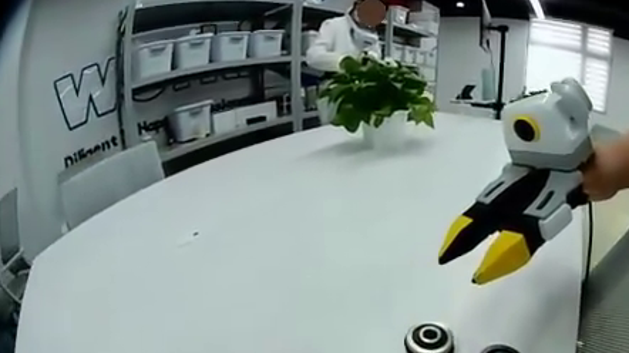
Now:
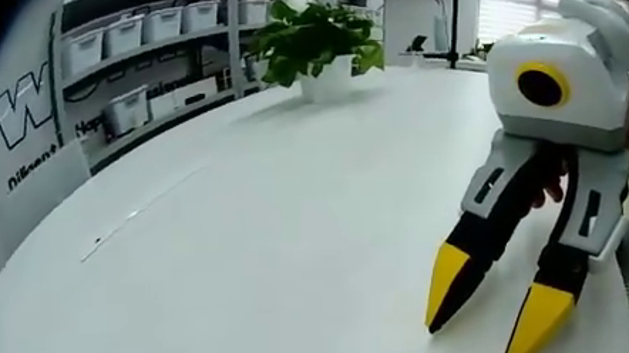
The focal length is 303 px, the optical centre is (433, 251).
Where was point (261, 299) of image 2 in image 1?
[345, 287]
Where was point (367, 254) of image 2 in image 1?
[413, 269]
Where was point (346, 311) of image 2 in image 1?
[398, 298]
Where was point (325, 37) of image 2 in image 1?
[385, 94]
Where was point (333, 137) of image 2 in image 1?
[391, 184]
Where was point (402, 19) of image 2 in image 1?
[453, 61]
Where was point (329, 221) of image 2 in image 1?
[389, 247]
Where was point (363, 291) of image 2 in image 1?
[409, 289]
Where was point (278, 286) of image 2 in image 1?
[356, 282]
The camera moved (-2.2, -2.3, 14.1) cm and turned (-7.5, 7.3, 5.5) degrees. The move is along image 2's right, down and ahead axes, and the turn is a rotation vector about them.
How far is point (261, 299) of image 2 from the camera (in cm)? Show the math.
In image 1: (345, 287)
Lens distortion: too large to triangulate
Depth by eye ≈ 18.3 cm
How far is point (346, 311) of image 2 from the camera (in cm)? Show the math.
In image 1: (398, 298)
Lens distortion: small
With the camera's turn undone = (398, 298) rotated by (7.5, -7.3, -5.5) degrees = (362, 264)
Parallax in y = 264 − 311 = -47 px
Pixels from centre = 264 − 251 = 13 px
Depth = (focal length × move down − pixels from centre × move ahead) / parallax = (303 × (-2.3) − 13 × 14.1) / (-47) = (-696.9 − 183.3) / (-47) = -880.2 / (-47) = 18.7 cm
